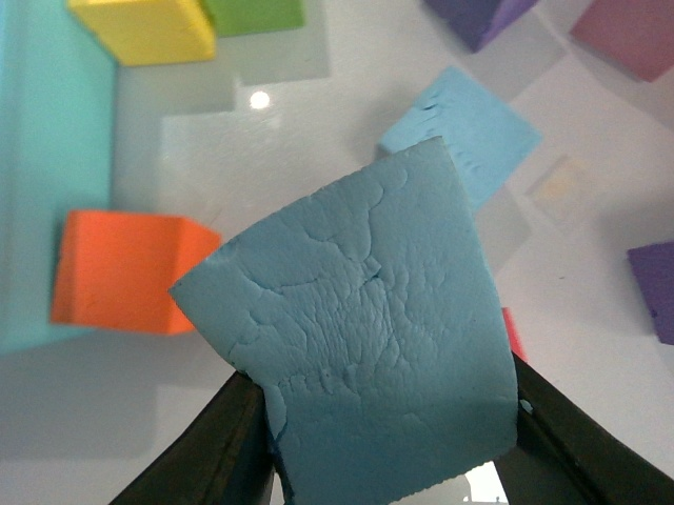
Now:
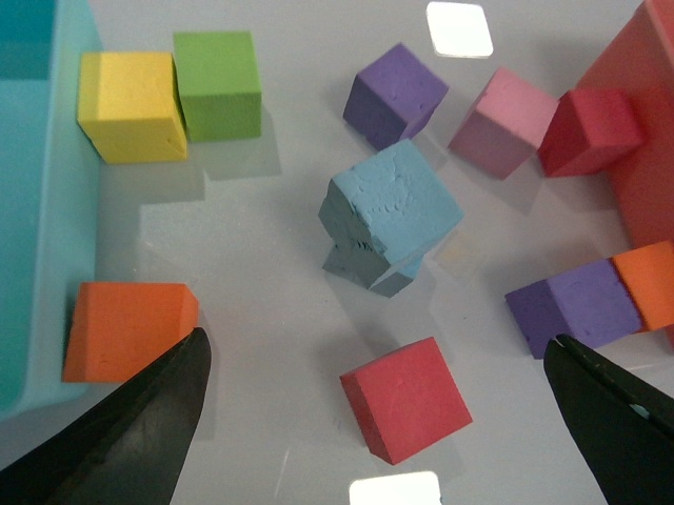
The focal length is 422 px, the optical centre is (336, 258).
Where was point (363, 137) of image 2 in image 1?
[445, 21]
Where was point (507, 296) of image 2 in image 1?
[630, 252]
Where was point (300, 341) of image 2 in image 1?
hidden
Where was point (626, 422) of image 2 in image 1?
on the gripper
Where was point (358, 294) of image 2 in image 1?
hidden
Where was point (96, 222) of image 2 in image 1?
[114, 137]
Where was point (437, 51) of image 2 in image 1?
out of view
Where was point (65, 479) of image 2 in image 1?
on the gripper
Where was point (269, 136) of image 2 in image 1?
[317, 24]
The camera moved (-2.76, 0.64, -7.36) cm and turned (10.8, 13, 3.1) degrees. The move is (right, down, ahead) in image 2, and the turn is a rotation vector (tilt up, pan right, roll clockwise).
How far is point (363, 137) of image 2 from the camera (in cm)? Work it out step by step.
Match in image 1: (445, 21)
Lens distortion: small
With the camera's turn undone = (445, 21) rotated by (-10.8, -13, -3.1) degrees = (333, 119)
Parallax in x = 333 - 363 = -30 px
Pixels from centre = 333 - 336 = -3 px
Depth = (focal length * move right - pixels from centre * move ahead) / parallax = (422 * (-2.76) - (-3) * (-7.36)) / (-30) = (-1164.72 - 22.08) / (-30) = -1186.8 / (-30) = 39.6 cm
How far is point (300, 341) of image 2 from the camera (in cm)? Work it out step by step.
Match in image 1: hidden, so can't triangulate
Estimated depth: about 32.4 cm
